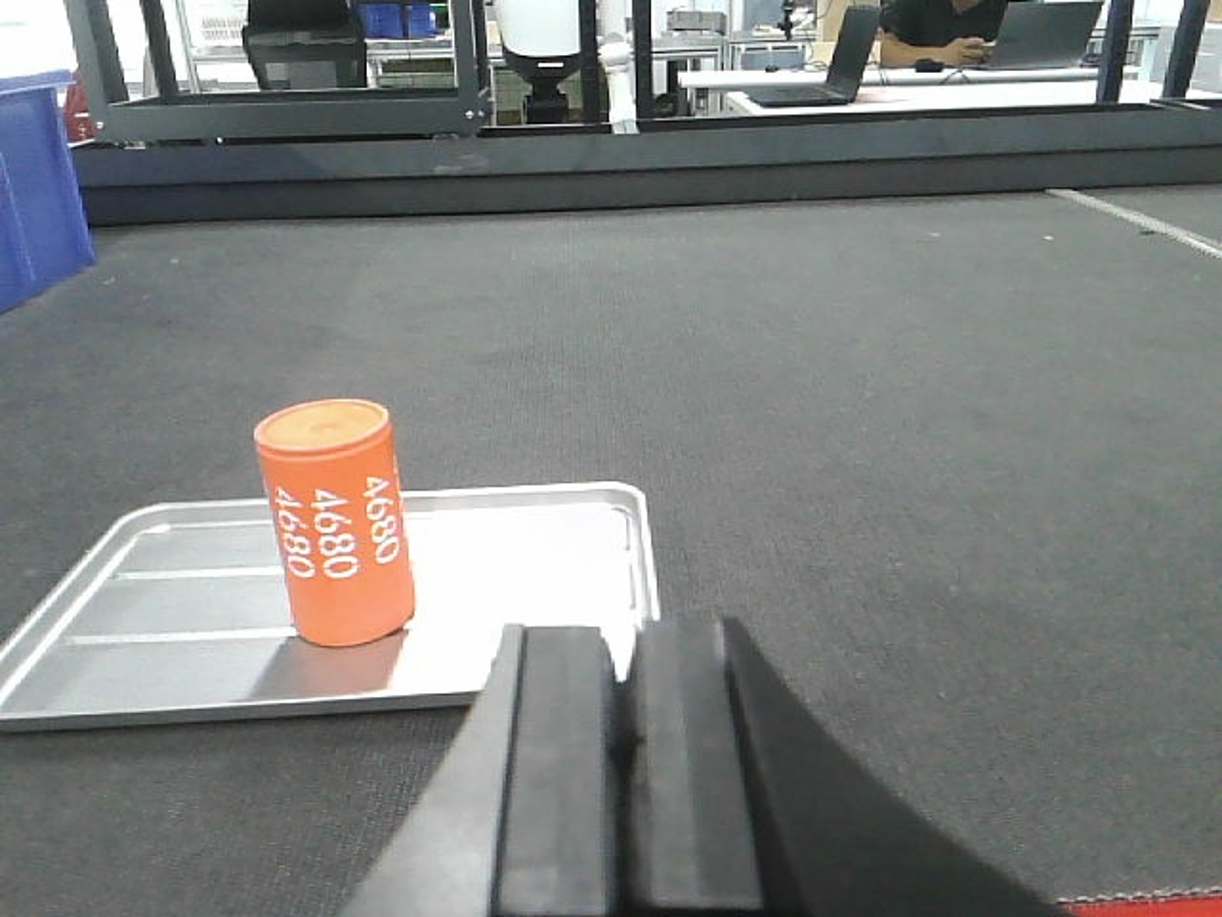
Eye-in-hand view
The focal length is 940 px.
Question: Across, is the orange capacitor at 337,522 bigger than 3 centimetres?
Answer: yes

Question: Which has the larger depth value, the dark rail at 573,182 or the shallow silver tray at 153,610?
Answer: The dark rail sits farther back.

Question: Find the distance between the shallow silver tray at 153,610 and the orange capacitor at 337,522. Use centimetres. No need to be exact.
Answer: Looks like 10 centimetres.

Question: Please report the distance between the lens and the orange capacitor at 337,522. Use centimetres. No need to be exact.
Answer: Depth: 32 centimetres.

